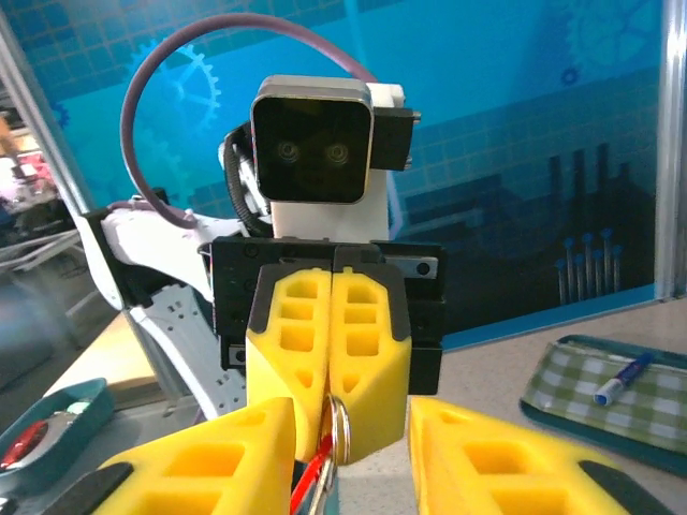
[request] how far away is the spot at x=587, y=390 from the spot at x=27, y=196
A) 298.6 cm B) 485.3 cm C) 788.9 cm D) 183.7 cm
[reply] B
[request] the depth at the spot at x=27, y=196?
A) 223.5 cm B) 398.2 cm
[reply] B
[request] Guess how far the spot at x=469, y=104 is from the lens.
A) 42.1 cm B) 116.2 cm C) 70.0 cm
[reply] C
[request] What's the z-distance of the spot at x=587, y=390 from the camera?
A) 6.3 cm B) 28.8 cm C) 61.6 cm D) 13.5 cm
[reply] C
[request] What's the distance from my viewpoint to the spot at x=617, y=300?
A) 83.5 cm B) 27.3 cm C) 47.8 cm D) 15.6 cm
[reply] A
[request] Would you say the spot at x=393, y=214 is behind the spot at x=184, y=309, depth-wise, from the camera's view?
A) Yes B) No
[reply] A
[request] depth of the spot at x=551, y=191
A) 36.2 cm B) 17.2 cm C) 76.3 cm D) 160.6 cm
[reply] C
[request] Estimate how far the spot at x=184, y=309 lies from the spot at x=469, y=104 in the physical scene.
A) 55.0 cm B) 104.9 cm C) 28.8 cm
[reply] A
